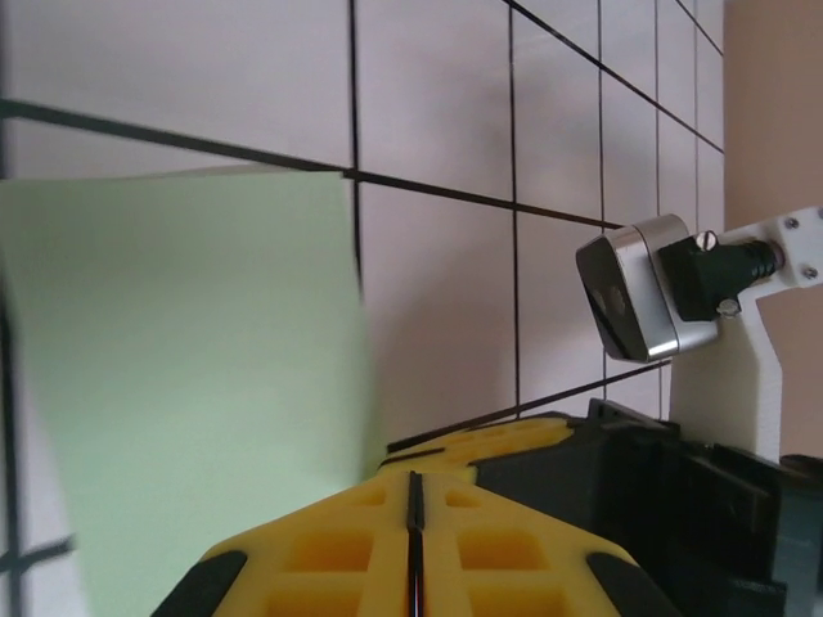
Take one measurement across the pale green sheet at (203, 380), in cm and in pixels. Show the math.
Real span ≈ 9.8 cm
Edges: (36, 404), (368, 358)
Apparent span = √((368 - 36)² + (404 - 358)²) = 335 px
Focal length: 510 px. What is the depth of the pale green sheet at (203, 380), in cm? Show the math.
Depth = focal length · real span / apparent span = 510 · 9.8 / 335 = 14.9 cm
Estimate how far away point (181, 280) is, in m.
0.14
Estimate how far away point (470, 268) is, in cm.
22.5
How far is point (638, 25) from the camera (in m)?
0.36
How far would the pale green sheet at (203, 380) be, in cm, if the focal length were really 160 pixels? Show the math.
Depth = focal length · real span / apparent span = 160 · 9.8 / 335 = 4.7 cm
